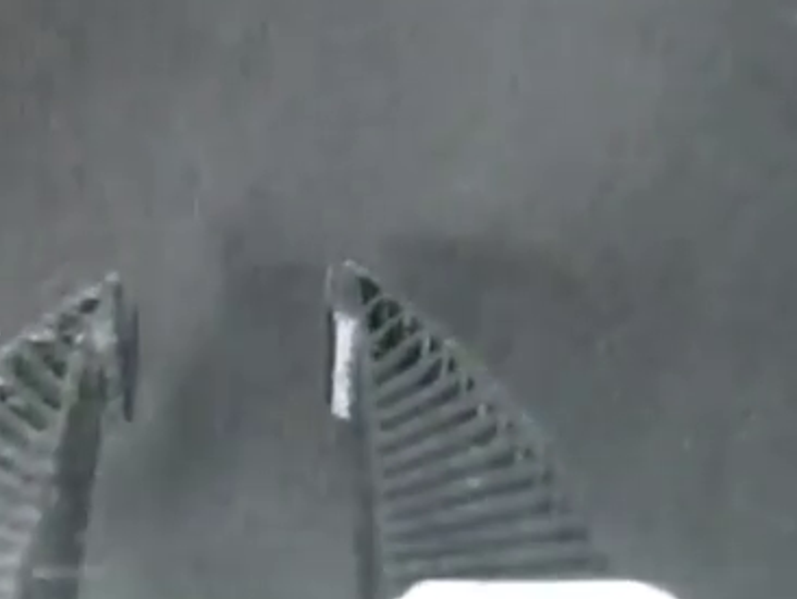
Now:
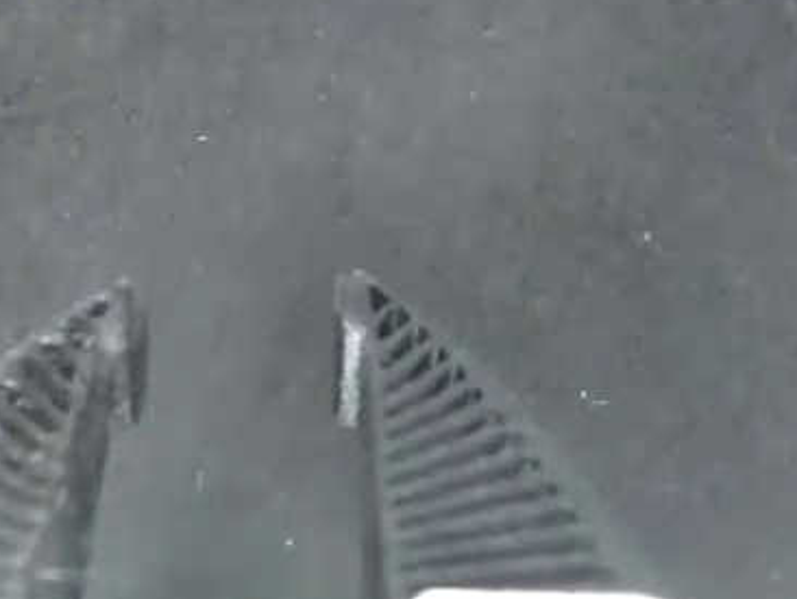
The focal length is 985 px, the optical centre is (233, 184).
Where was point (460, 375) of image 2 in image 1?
on the gripper
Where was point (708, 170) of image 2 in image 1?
out of view
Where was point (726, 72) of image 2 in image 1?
out of view
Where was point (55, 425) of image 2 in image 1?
on the gripper
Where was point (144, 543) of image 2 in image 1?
out of view
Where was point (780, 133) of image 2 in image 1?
out of view
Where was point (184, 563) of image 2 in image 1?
out of view
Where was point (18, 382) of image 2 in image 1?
on the gripper
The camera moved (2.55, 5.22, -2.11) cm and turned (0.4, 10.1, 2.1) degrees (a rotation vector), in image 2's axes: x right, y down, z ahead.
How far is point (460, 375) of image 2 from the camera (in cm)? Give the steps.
Match in image 1: it moves with the camera, so can't triangulate
Estimated depth ≈ 10.8 cm
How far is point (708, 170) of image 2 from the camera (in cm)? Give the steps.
Match in image 1: out of view, so can't triangulate
Estimated depth ≈ 18.8 cm
